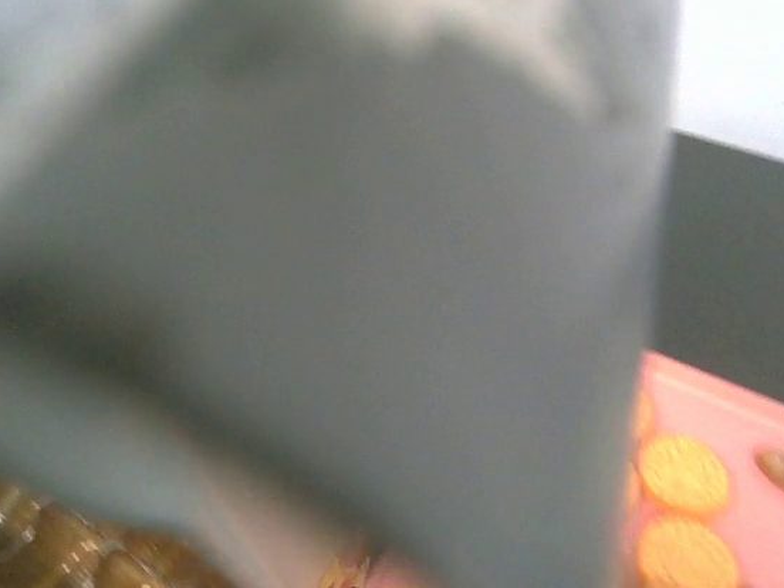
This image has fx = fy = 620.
Q1. Camera stays still; the chip cookie at (679, 466) moves. Right or left to be horizontally centred?
A1. Left.

Q2. Fingers open to 0.09 metres. Is the chip cookie at (679, 466) too wide for them? (yes/no)
A2. No.

